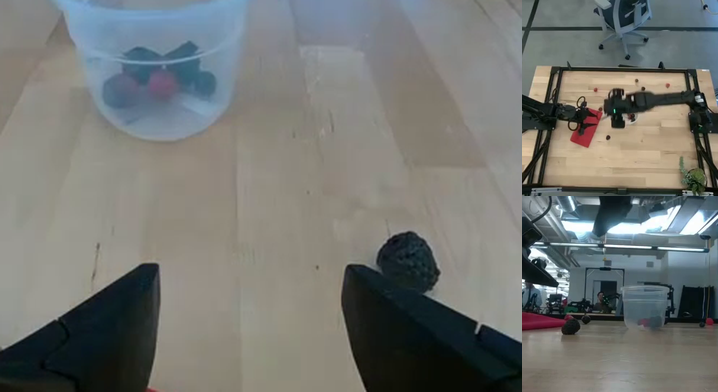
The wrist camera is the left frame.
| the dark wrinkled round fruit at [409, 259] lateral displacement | Right: 0.074 m. |
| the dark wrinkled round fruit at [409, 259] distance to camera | 0.199 m. |
